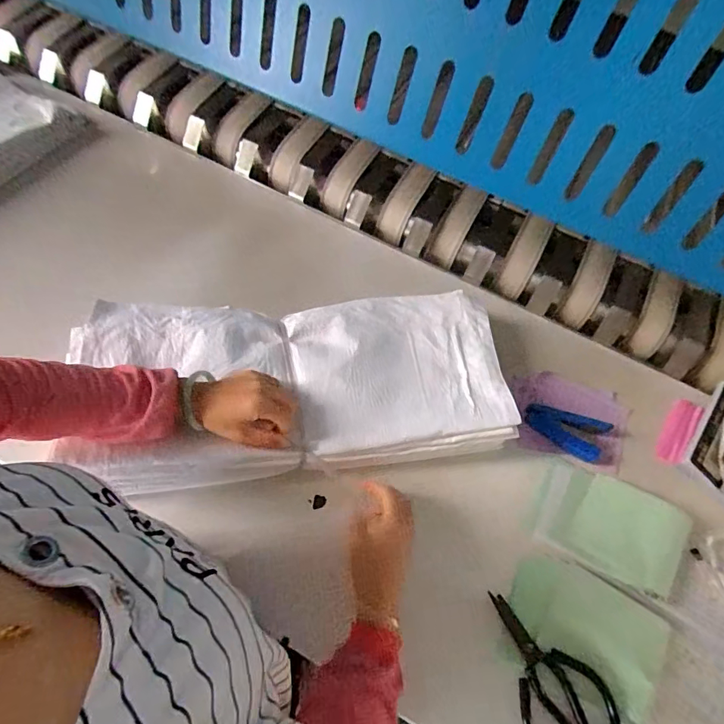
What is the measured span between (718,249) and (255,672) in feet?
2.141

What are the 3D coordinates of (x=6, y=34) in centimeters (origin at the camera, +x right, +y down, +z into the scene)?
(-71.0, -65.4, 89.8)

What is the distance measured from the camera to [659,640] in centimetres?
49.2

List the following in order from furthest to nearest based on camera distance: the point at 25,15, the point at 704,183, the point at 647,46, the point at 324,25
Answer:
the point at 25,15, the point at 324,25, the point at 704,183, the point at 647,46

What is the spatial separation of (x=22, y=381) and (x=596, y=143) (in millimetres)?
665

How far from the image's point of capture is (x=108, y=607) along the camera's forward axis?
21.8cm

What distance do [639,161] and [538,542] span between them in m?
0.468

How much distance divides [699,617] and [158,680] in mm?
609

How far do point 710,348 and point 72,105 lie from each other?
1.150 meters

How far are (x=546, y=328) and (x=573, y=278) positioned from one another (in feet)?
0.332

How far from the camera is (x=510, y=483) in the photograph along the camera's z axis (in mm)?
578

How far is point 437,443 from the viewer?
549 mm

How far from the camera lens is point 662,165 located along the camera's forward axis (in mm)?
516

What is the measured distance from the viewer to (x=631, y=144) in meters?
0.517

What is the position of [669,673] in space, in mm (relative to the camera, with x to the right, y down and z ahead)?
(348, 352, 508)

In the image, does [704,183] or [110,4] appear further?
[110,4]

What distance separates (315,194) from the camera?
78.6 centimetres

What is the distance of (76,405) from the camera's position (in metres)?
0.447

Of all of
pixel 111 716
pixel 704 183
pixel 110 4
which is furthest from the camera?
pixel 110 4

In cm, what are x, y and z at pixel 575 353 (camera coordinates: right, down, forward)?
(32.5, -1.3, 68.3)

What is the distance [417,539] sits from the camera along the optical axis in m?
0.557

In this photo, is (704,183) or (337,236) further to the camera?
(337,236)

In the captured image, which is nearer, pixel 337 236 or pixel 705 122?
pixel 705 122
